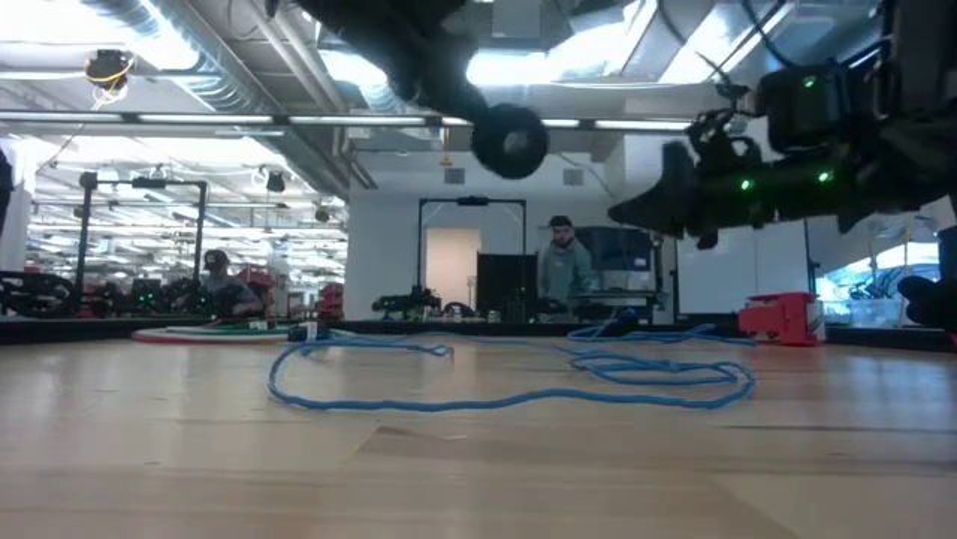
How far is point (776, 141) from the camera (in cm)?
45.9
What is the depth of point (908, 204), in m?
0.39
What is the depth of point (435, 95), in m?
0.36
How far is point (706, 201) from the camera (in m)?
0.46
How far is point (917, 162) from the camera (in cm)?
38.0
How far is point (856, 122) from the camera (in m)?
0.41
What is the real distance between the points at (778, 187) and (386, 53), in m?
0.36
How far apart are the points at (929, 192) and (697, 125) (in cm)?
18.5
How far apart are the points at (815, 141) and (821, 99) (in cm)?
3.5
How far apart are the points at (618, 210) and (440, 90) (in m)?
0.26
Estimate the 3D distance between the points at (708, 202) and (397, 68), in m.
0.31
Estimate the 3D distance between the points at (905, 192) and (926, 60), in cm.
11.3
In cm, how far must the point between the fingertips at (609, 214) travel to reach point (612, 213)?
0.7
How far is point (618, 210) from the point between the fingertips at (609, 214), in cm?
1.4
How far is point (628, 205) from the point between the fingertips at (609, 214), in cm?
2.7
